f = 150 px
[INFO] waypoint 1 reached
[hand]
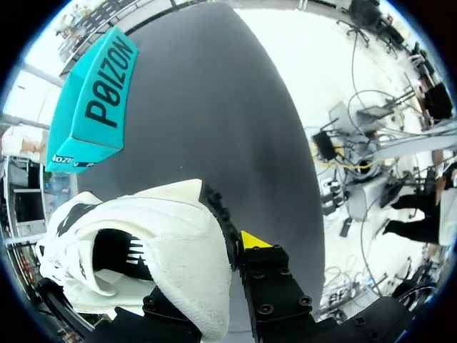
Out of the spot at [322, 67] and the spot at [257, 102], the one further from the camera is the spot at [322, 67].
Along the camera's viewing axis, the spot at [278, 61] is 1001 mm out.
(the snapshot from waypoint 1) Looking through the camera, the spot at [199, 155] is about 277 mm away.
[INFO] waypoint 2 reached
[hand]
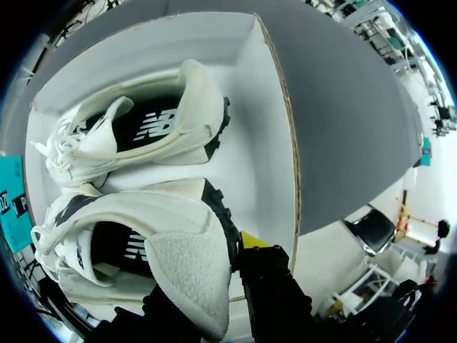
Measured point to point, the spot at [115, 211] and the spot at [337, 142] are 337 mm apart.
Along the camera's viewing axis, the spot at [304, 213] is 233 mm out.
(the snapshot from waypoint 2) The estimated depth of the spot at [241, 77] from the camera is 189 mm.
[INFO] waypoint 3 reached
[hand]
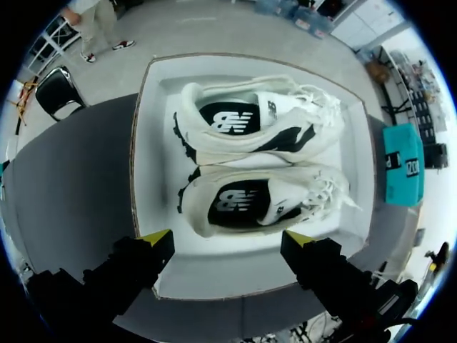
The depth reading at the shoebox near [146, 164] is 157 mm.
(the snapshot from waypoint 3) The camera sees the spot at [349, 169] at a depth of 253 mm.
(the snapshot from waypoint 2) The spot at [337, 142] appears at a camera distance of 234 mm.
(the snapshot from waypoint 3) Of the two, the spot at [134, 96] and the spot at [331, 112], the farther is the spot at [134, 96].
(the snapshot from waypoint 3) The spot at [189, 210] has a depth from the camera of 133 mm.
